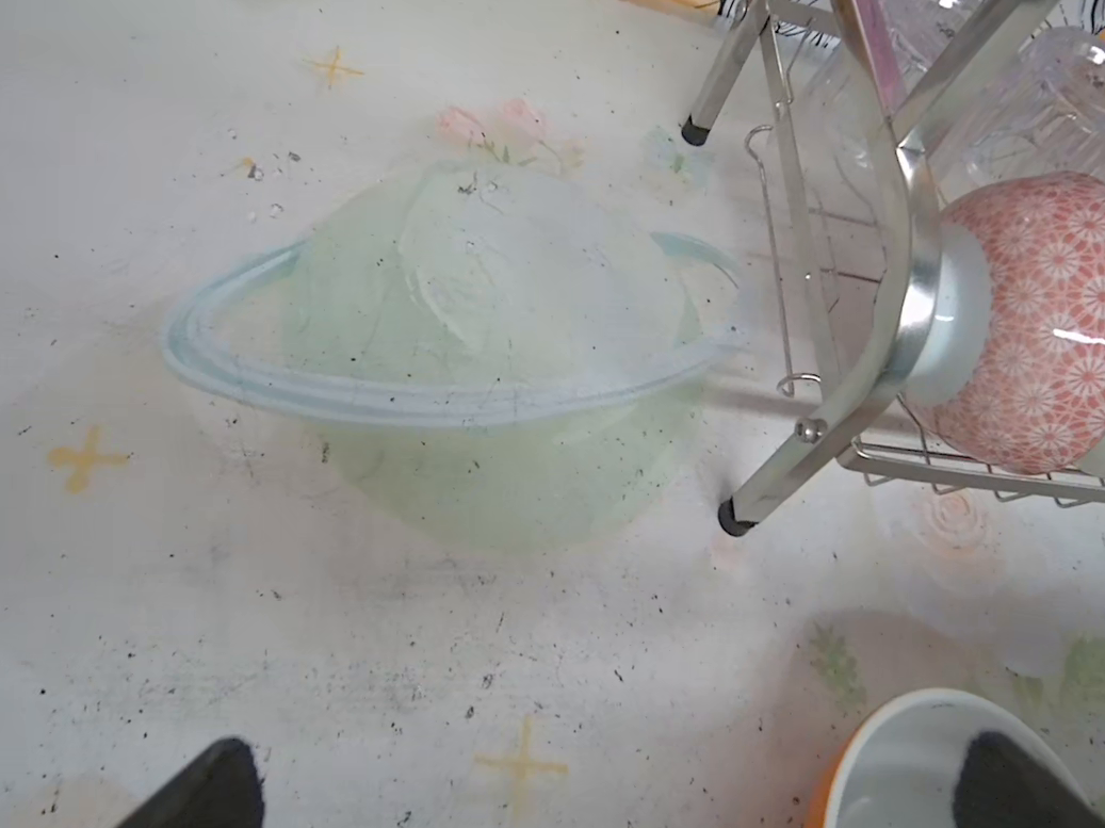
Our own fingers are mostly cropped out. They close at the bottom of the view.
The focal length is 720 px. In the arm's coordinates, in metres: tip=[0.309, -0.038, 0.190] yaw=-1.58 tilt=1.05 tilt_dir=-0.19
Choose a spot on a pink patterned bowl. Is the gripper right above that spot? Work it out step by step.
Pink patterned bowl: pixel (1040, 327)
Spot straight below the gripper: (448, 826)
Error right in the picture ~ 0.174 m
Error up in the picture ~ 0.136 m
Picture right, in the arm's axes = (cos(yaw), sin(yaw)) = (cos(-1.58), sin(-1.58)) = (-0.009, -1.000)
Picture up, in the arm's axes = (-sin(yaw), cos(yaw)) = (1.000, -0.009)
Move = error right * picture right + error up * picture up = 0.174 * (-0.009, -1.000) + 0.136 * (1.000, -0.009) = (0.134, -0.175) m
Target = tip + move = (0.309, -0.038) + (0.134, -0.175) = (0.443, -0.213) m
Distance to move = sqrt(0.134**2 + (-0.175)**2) = 0.220 m
Lined up (within 0.02 m)? 0.220 >= 0.02, so no
